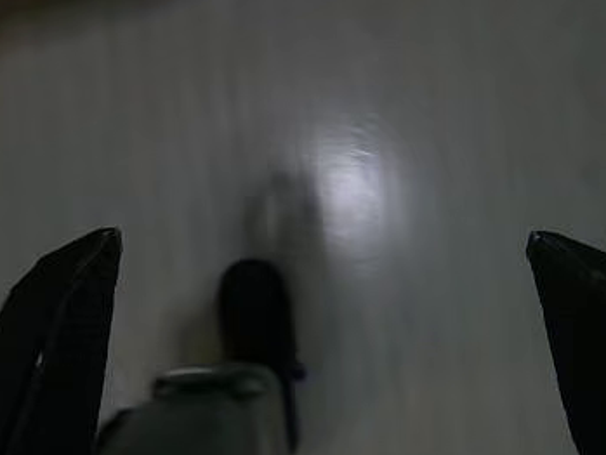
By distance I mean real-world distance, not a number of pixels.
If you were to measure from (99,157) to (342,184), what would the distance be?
235 mm

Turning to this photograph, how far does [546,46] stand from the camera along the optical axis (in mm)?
662

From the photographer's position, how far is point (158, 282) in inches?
26.44

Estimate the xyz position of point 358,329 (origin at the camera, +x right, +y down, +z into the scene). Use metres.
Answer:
(0.051, 0.093, 0.672)

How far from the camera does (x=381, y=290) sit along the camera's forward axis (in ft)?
2.201

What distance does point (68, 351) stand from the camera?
8.7 cm

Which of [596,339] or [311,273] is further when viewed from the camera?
[311,273]

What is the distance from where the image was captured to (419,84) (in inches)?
26.11

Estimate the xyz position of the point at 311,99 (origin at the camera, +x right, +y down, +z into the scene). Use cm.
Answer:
(0.8, -12.2, 66.4)

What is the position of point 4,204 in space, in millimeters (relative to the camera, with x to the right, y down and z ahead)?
(-293, -23, 676)

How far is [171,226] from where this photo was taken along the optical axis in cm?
67.0

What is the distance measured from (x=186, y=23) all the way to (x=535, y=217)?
379 millimetres

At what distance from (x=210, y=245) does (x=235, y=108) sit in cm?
13.3

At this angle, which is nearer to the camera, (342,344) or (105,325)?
(105,325)

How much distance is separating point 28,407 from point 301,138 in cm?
60.0

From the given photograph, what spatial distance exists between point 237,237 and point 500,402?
287mm

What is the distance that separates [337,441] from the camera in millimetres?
677

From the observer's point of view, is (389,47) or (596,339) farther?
(389,47)

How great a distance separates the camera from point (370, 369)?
674 millimetres

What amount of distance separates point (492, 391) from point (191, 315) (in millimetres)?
287

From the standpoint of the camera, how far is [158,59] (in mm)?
664
